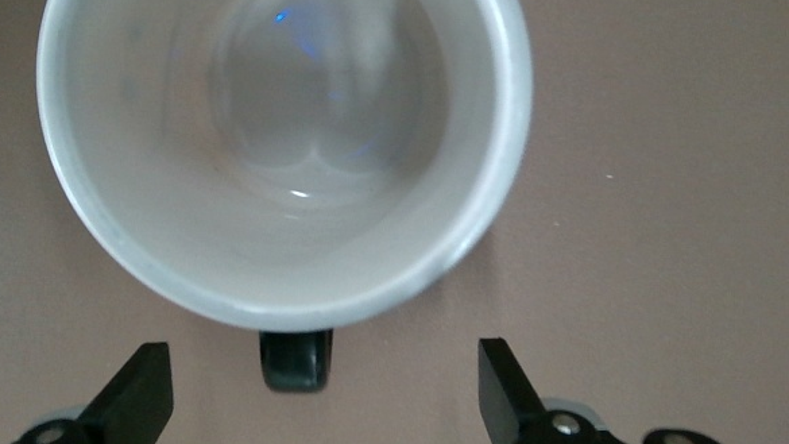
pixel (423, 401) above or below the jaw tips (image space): Below.
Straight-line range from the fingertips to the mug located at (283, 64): 10 cm.
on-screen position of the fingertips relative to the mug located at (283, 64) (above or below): Below.
